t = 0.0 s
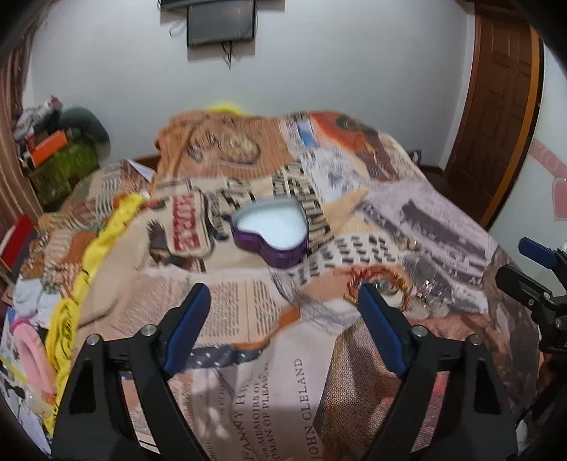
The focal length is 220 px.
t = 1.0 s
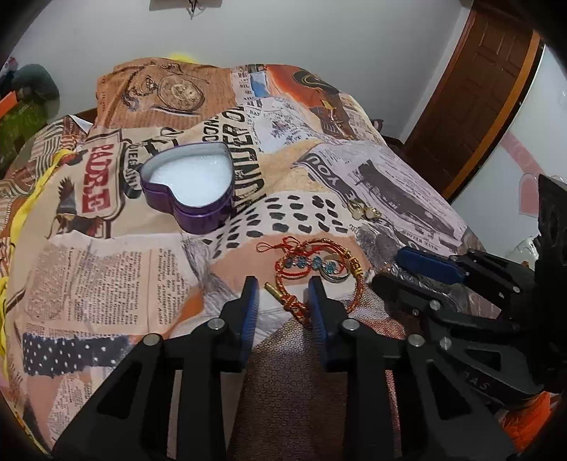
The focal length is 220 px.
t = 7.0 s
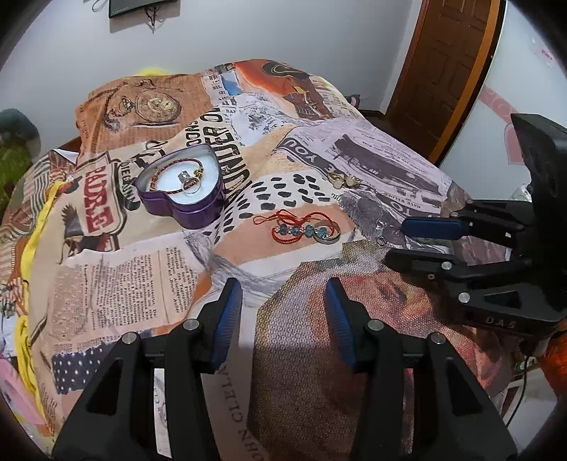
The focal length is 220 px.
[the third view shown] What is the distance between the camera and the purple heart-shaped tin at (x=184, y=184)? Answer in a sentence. As far as I can tell, the purple heart-shaped tin at (x=184, y=184) is 20.8 centimetres from the camera.
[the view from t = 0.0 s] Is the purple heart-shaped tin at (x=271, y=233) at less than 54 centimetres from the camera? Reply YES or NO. YES
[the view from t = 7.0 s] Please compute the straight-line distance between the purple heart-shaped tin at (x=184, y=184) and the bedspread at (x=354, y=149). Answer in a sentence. Measured in 3D, the distance from the purple heart-shaped tin at (x=184, y=184) to the bedspread at (x=354, y=149) is 23.9 centimetres.
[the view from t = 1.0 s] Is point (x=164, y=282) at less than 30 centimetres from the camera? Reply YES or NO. YES
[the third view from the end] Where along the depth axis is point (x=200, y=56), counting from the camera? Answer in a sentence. The camera's distance to point (x=200, y=56) comes out to 93.6 centimetres.
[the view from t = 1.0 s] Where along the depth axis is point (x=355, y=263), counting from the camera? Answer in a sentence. Point (x=355, y=263) appears at a camera distance of 15.1 centimetres.
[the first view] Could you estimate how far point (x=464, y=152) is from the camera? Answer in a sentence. Along the camera's viewing axis, point (x=464, y=152) is 140.8 centimetres out.
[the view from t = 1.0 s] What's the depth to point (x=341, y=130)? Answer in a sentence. As far as I can tell, point (x=341, y=130) is 46.9 centimetres from the camera.
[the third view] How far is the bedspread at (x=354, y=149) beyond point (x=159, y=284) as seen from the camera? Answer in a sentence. From the viewpoint, the bedspread at (x=354, y=149) is farther than point (x=159, y=284) by approximately 13.6 centimetres.
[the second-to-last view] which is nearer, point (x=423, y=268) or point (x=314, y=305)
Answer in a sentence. Out of point (x=423, y=268) and point (x=314, y=305), closest to the camera is point (x=314, y=305).
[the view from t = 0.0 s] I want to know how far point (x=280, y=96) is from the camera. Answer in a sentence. The camera sees point (x=280, y=96) at a depth of 123.0 centimetres.
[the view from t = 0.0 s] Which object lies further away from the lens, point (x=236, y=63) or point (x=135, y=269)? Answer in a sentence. Given point (x=236, y=63) and point (x=135, y=269), the farther one from the lens is point (x=236, y=63).
